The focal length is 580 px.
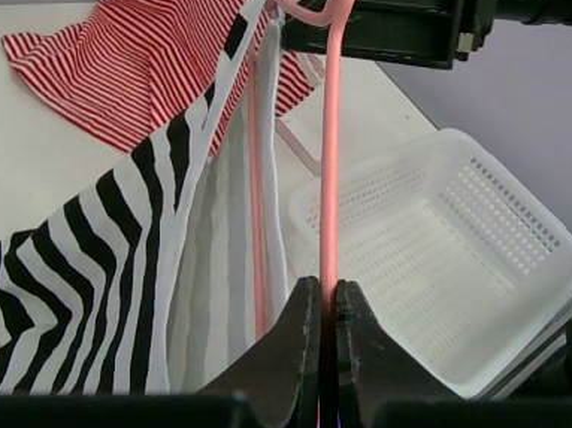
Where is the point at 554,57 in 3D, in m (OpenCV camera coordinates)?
(0.418, -0.245, 0.866)

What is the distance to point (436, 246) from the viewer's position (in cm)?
77.1

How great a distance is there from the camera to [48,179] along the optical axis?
63.2 cm

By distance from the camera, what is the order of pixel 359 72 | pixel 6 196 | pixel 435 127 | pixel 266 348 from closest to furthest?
pixel 266 348 → pixel 6 196 → pixel 359 72 → pixel 435 127

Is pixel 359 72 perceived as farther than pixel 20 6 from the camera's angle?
Yes

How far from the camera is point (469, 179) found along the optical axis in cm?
78.4

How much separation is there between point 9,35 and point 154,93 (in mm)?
191

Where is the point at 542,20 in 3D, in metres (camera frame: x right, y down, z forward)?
(0.135, -0.102, 0.292)

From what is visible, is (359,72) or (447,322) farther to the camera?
(359,72)

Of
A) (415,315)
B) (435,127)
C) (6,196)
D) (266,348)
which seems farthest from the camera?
(435,127)

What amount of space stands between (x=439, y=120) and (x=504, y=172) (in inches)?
12.81

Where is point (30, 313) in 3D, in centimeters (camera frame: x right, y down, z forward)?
(-21.2, 8.4, 50.6)

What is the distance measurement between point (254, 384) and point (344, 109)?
84.6cm

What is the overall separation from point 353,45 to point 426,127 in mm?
713

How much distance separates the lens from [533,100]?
0.910m

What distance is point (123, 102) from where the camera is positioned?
73.8cm

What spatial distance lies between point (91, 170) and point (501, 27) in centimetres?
67.3

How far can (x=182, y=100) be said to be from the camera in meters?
0.756

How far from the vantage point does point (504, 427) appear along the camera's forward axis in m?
0.032

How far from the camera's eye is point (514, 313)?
0.714 m

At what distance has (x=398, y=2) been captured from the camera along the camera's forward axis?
10.39 inches

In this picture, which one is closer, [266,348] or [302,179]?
[266,348]

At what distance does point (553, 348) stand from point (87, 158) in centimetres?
58.8
